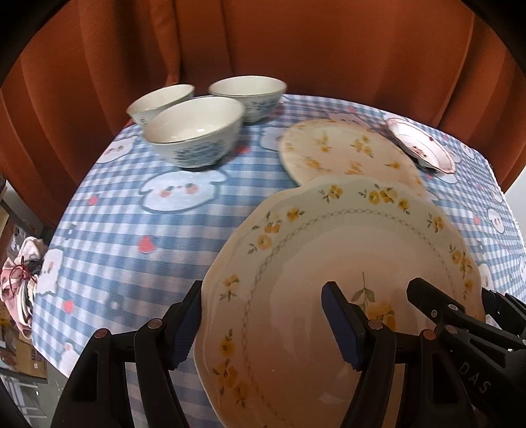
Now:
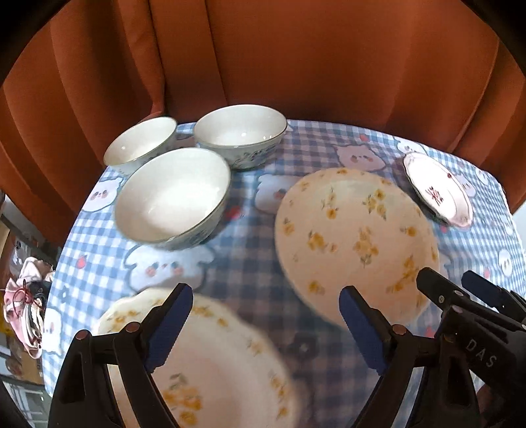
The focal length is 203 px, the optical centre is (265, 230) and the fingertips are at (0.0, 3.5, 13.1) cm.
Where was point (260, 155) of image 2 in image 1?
[265, 106]
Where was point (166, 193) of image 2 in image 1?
[185, 129]
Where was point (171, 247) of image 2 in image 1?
[189, 160]
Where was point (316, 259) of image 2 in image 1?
[314, 172]
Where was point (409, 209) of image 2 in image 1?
[392, 150]
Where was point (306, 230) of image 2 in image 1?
[305, 155]
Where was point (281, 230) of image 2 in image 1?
[284, 149]
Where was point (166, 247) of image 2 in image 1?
[184, 163]
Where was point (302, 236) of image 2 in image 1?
[302, 157]
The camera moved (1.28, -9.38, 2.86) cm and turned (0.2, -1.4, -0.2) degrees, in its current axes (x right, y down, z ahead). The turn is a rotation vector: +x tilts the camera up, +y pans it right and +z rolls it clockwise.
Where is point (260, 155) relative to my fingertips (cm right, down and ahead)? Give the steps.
Same point in image 1: (265, 106)
Lens distortion: too large to triangulate
Depth: about 23.7 cm
Right of the camera: about -0.6 cm
Down from the camera: about -9.2 cm
From the fingertips = (right, down, depth) - fingertips = (-0.6, -9.2, 23.7) - (0.0, 3.5, 13.1) = (-0.6, -12.7, 10.6) cm
Between the fingers? no
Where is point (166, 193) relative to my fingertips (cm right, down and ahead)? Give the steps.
Same point in image 1: (185, 129)
Lens distortion: too large to triangulate
Depth: about 21.5 cm
Right of the camera: about -11.6 cm
Down from the camera: about -4.4 cm
From the fingertips = (right, down, depth) - fingertips = (-11.6, -4.4, 21.5) - (0.0, 3.5, 13.1) = (-11.6, -7.9, 8.4) cm
Between the fingers? no
